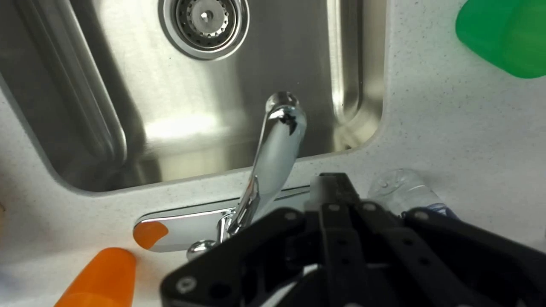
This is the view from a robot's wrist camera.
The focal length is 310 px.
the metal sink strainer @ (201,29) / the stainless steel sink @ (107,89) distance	159 mm
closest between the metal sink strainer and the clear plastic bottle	the clear plastic bottle
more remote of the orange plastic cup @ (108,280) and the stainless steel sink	the stainless steel sink
